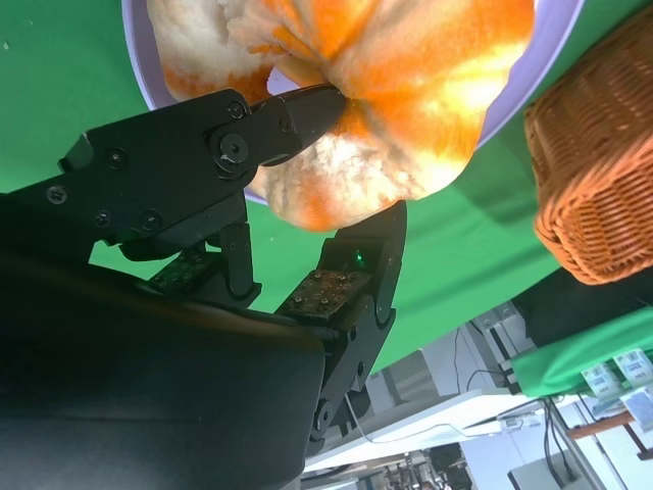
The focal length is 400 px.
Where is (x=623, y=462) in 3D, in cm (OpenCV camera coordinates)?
(100.1, 75.0, 134.6)

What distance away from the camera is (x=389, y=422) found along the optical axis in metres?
0.80

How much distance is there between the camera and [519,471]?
3.036ft

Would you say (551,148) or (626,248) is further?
(626,248)

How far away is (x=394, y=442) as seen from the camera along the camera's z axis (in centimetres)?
90.3

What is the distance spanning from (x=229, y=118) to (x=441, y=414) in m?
0.84

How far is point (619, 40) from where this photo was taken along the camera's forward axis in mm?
212

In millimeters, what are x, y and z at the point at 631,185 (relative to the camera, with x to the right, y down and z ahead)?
(208, -41, 273)

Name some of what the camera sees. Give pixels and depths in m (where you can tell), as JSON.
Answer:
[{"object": "basket", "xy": [601, 173], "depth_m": 0.179}, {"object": "bread", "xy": [408, 82]}, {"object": "plate", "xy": [136, 51], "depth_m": 0.147}]

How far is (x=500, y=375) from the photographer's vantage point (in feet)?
2.44

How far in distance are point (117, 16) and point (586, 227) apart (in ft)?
1.04

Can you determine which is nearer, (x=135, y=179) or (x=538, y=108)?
(x=135, y=179)

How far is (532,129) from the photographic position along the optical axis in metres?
0.25

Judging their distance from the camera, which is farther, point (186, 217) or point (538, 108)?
point (538, 108)

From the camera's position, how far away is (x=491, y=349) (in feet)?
2.50

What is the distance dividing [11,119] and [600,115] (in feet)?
0.90

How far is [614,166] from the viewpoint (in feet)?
0.57
